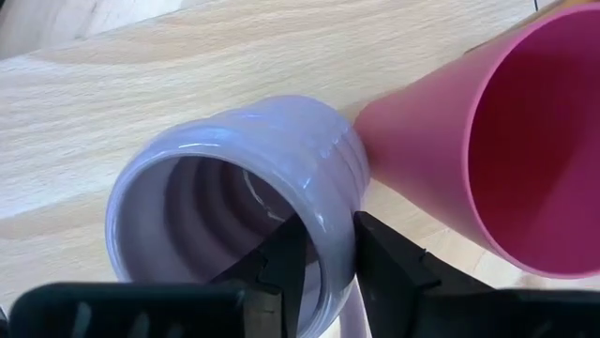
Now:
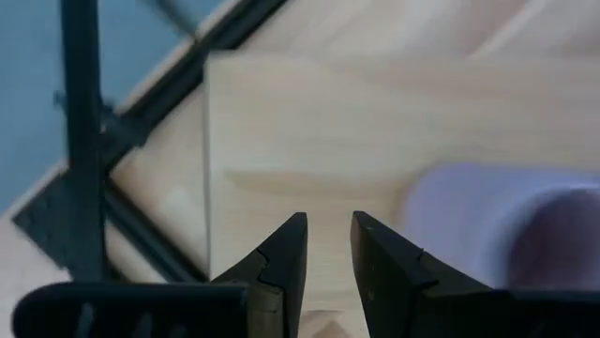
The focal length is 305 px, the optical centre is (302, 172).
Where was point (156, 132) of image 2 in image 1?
out of view
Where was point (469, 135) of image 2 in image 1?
[254, 95]
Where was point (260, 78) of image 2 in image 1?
out of view
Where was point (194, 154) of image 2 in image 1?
out of view
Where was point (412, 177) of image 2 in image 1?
hidden
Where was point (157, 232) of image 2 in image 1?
out of view
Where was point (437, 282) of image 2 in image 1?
on the gripper
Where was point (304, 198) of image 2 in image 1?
[89, 227]
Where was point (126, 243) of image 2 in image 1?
out of view
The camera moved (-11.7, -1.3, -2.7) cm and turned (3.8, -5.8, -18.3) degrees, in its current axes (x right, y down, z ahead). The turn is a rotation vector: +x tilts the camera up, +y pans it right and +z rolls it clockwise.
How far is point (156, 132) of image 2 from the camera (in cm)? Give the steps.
Same point in image 1: out of view, so can't triangulate
Depth by eye ~ 25.2 cm
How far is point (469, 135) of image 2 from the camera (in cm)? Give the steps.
Same point in image 1: (254, 95)
Lens distortion: small
With the camera's turn undone = (254, 95) rotated by (-3.8, 5.8, 18.3) degrees = (308, 110)
Disparity in x = 308 - 469 = -161 px
Pixels from centre = 308 - 302 = 6 px
Depth = (focal length * move right - pixels from centre * move ahead) / disparity = (305 * (-11.7) - 6 * (-2.7)) / (-161) = (-3568.5 - (-16.2)) / (-161) = -3552.3 / (-161) = 22.1 cm
